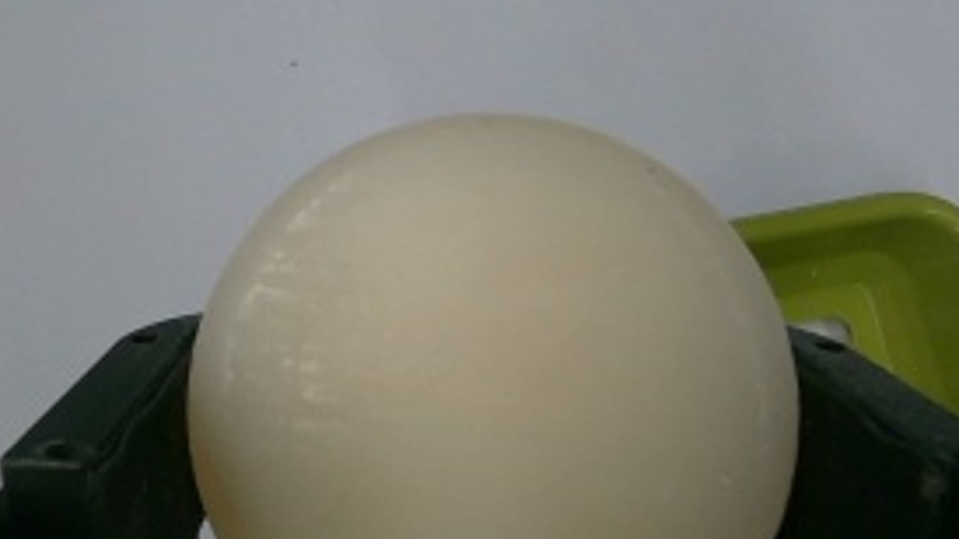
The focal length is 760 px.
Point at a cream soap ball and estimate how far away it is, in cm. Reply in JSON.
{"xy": [495, 383], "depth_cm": 7.1}
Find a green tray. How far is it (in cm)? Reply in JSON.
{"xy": [880, 264], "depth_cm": 19.6}
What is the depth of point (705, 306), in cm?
7.4
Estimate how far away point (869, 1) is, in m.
0.228
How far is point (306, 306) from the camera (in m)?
0.075
